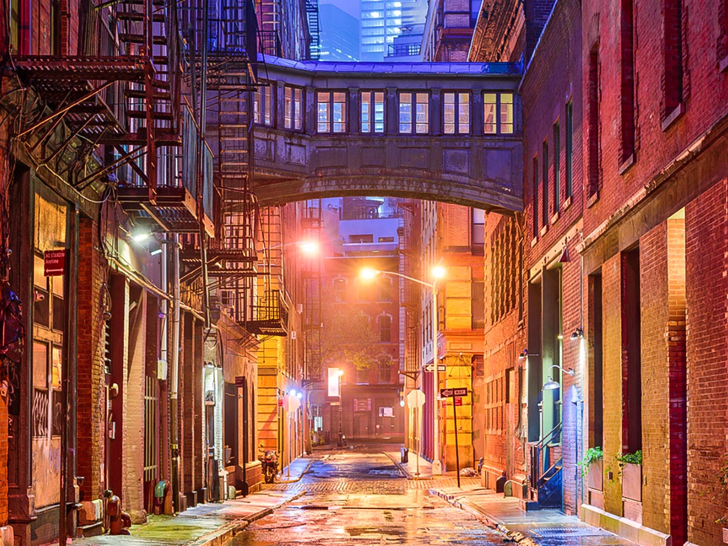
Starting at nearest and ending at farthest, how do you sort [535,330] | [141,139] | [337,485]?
[141,139]
[535,330]
[337,485]

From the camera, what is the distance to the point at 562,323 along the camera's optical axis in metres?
23.6

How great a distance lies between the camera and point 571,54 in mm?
22531

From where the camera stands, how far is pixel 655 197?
50.8ft

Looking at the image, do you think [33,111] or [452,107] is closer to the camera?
[33,111]

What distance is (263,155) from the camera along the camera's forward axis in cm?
2964

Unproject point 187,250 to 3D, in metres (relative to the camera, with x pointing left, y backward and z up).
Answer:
(3.68, -22.88, 0.46)

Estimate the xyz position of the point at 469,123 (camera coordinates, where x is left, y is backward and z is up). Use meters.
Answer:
(-2.97, -30.78, 4.20)

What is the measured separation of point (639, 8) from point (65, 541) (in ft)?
36.4

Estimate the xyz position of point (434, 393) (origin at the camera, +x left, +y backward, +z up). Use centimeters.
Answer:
(-268, -4159, -457)

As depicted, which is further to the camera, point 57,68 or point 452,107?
point 452,107

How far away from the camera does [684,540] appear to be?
1396 cm

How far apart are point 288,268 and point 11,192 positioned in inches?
1737

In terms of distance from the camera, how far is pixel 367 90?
101 ft

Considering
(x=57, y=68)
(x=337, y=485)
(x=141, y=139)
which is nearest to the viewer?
(x=57, y=68)

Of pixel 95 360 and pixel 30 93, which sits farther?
pixel 95 360

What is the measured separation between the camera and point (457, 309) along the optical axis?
4369 cm

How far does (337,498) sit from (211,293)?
657 centimetres

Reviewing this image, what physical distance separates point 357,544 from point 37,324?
5876 mm

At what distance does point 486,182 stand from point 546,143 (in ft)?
12.6

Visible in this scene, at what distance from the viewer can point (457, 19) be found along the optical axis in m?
56.3

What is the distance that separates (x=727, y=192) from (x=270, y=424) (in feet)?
105

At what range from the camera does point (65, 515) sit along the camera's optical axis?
49.6ft
